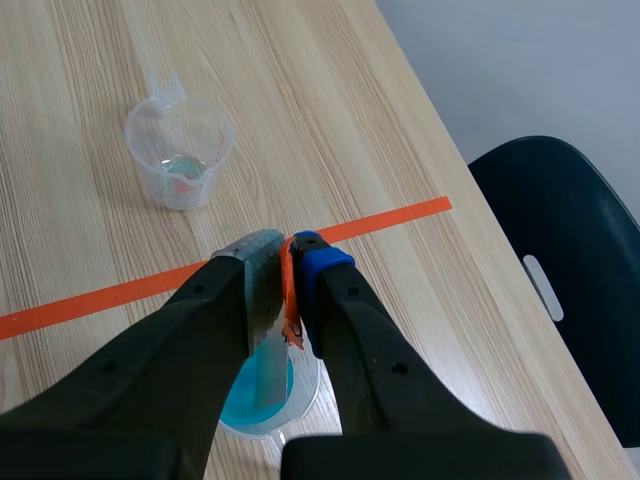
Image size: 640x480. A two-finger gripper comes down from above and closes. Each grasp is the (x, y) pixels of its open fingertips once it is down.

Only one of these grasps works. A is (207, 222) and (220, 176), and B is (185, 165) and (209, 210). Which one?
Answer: B

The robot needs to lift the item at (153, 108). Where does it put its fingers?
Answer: [[201, 150], [241, 151]]

